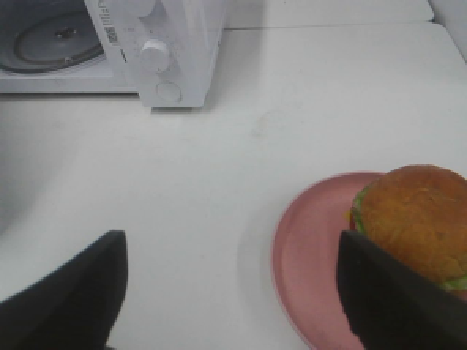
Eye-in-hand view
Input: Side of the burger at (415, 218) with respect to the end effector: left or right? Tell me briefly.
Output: From what I can see, right.
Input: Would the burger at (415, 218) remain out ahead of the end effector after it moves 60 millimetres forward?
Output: Yep.
